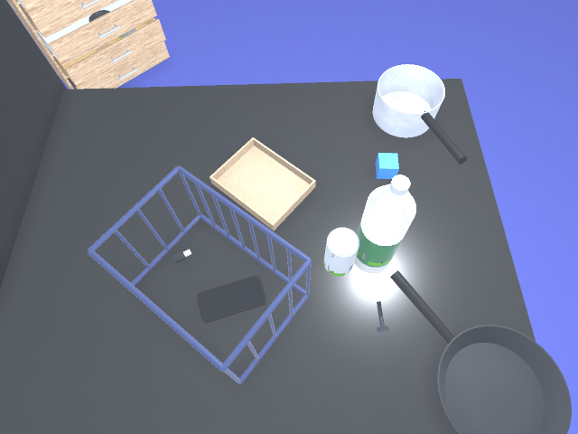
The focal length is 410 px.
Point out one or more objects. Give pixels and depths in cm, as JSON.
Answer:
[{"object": "bottle", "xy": [384, 224], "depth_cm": 71.4}, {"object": "phone", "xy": [231, 298], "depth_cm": 89.3}, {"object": "cube", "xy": [386, 165], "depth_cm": 99.6}, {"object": "pot", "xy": [412, 98], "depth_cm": 115.0}]

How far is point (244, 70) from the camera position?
2.44 meters

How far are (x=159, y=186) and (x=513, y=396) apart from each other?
79.4 cm

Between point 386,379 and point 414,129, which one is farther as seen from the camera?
point 414,129

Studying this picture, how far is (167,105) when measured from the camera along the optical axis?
116.4 centimetres

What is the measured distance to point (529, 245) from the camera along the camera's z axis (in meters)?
1.89

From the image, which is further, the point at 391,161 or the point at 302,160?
the point at 302,160

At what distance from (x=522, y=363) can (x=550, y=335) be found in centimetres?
109.3

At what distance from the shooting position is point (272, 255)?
0.83 meters

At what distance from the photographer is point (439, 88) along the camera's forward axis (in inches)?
42.03

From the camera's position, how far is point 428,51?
8.148 feet

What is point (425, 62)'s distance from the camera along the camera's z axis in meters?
2.44

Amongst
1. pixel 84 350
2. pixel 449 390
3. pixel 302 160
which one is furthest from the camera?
pixel 302 160

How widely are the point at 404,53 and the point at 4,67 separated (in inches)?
84.15

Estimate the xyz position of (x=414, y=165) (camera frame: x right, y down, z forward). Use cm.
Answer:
(32.2, -13.3, 105.1)

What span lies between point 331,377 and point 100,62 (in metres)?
2.07

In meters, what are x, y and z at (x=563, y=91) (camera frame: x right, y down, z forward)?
(1.542, -0.704, 2.311)

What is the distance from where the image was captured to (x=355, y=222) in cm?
98.0
